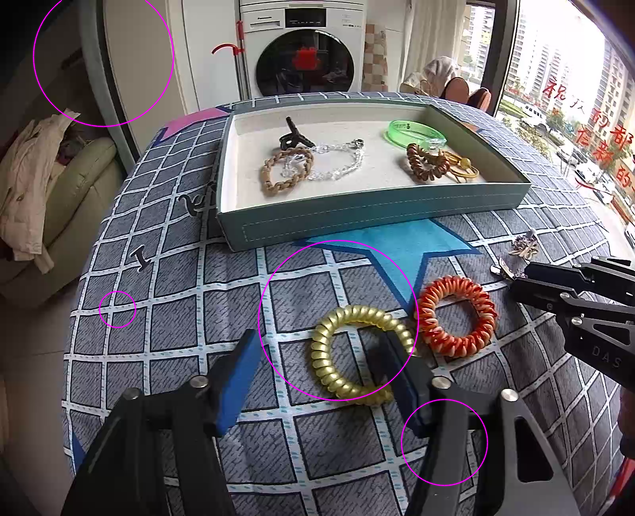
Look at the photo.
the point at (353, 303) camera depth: 0.139 m
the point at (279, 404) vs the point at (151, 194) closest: the point at (279, 404)
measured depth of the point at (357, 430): 0.099 m
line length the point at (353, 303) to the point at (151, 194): 0.239 m
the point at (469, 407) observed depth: 0.063 m
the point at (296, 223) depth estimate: 0.151 m
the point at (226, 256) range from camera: 0.159 m
